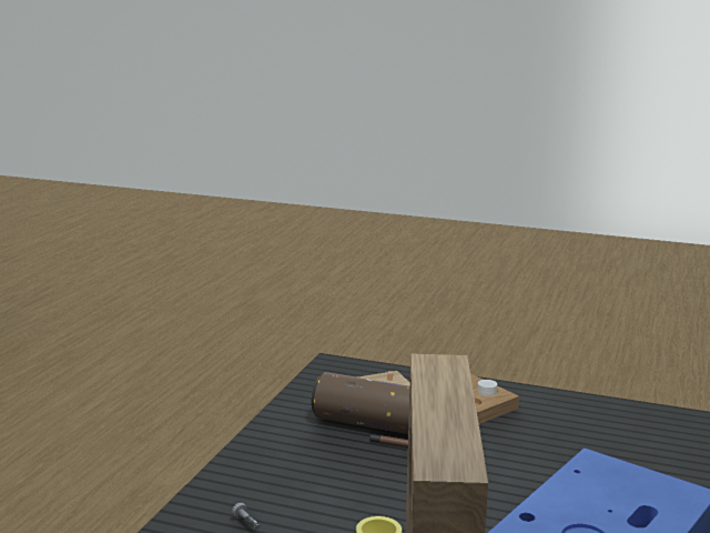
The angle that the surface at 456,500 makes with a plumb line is 0 degrees.
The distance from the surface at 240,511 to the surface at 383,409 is 22 cm.
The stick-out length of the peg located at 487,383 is 1 cm.
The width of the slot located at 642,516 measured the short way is 2 cm.
